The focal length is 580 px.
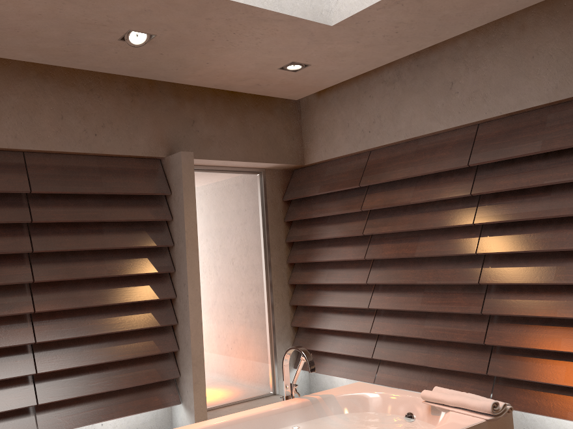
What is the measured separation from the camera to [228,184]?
4.98 m

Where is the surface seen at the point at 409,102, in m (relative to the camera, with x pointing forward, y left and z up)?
(4.21, -0.89, 0.82)

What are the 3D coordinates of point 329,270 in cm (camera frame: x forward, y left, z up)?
(487, -36, -47)

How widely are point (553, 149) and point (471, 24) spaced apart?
874 mm

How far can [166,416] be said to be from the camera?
423 centimetres

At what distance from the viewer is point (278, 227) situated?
523 centimetres

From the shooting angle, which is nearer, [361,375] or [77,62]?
[77,62]

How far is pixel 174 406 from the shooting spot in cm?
423

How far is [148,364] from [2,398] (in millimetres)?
964

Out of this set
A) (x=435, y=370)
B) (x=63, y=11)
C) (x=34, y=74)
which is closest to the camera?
(x=63, y=11)

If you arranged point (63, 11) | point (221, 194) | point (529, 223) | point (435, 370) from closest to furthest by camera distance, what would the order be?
point (63, 11)
point (529, 223)
point (435, 370)
point (221, 194)

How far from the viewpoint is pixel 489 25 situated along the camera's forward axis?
3.69 metres

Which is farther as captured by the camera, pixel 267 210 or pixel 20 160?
pixel 267 210

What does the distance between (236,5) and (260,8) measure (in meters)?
0.13

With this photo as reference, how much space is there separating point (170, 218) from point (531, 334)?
251cm

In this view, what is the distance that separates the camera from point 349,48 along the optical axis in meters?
3.69

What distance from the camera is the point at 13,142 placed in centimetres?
366

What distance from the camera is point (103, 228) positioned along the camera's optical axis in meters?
3.97

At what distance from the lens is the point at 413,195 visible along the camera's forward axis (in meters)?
4.13

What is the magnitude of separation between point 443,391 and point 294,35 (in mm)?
2122

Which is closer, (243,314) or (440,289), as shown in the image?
(440,289)

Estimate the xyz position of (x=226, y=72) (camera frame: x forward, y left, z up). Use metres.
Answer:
(3.99, 0.41, 0.99)

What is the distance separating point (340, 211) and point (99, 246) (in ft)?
6.22
